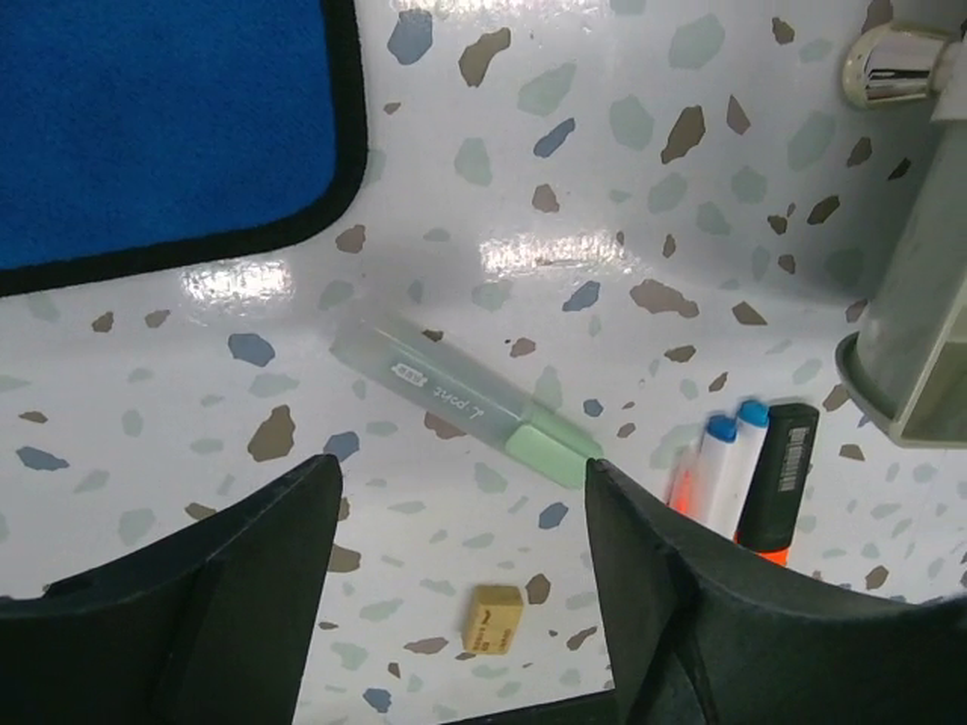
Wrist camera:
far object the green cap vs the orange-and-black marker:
The orange-and-black marker.
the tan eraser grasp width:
24 millimetres.
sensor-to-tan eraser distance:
271 millimetres.
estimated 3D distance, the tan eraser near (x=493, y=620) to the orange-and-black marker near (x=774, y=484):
142 millimetres.
